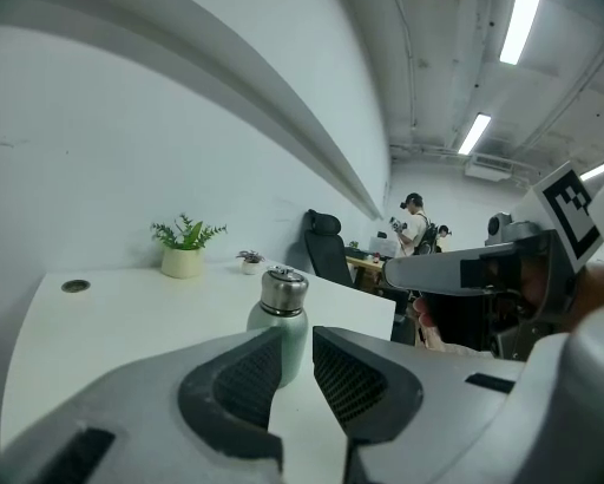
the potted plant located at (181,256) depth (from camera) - 416 millimeters
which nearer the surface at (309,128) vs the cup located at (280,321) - the cup located at (280,321)
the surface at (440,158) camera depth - 3452 millimeters
